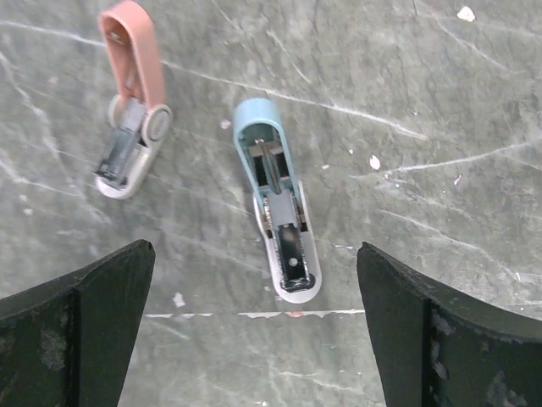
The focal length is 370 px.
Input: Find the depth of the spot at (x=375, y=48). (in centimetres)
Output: 22.6
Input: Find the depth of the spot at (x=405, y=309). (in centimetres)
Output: 9.7
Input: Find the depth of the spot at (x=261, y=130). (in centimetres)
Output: 15.8
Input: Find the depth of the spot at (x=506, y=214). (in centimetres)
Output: 20.1
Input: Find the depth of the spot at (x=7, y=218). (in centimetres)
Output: 24.4
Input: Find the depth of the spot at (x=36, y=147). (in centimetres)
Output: 24.9
